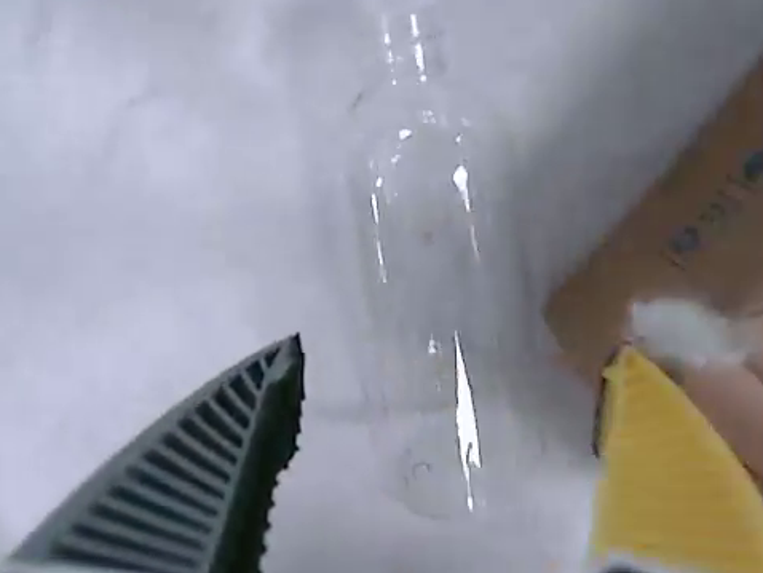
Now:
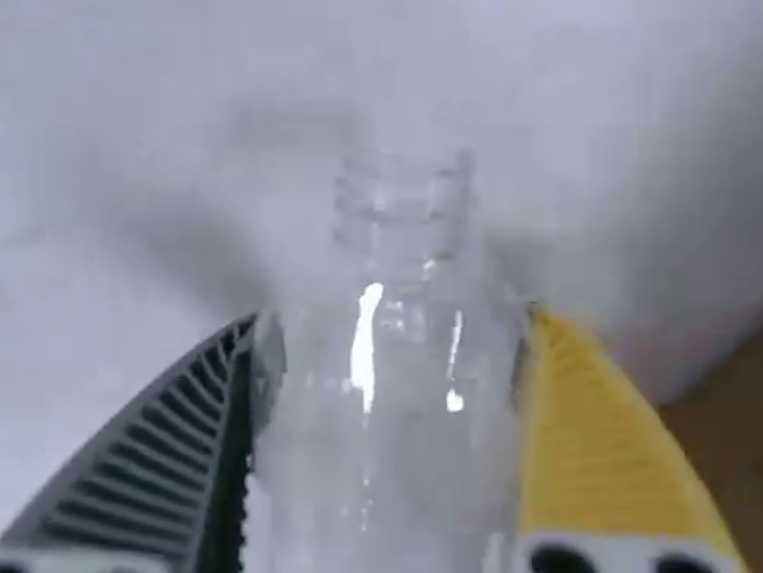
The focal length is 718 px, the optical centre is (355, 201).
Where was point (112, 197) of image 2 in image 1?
[196, 36]
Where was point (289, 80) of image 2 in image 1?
out of view
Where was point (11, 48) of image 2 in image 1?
out of view
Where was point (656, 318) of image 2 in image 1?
[577, 137]
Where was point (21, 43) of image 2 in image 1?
out of view
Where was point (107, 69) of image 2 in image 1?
out of view
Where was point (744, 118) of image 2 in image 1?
out of view
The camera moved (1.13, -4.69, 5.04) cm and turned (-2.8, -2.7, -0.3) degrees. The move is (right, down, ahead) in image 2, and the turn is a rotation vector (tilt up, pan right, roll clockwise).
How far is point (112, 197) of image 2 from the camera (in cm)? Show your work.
Match in image 1: (196, 36)
Lens distortion: small
Without the rotation = (196, 36) rotated by (2.8, 2.7, 0.3) degrees = (230, 0)
Disparity in y = 0 - 197 = -197 px
Pixels from centre = 0 - 201 = -201 px
Depth = (focal length * move down - pixels from centre * move ahead) / disparity = (718 * (-4.69) - (-201) * 5.04) / (-197) = (-3367.42 - (-1013.04)) / (-197) = -2354.38 / (-197) = 12.0 cm
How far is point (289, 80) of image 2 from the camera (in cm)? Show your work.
Match in image 1: out of view, so can't triangulate
Estimated depth: about 11.4 cm
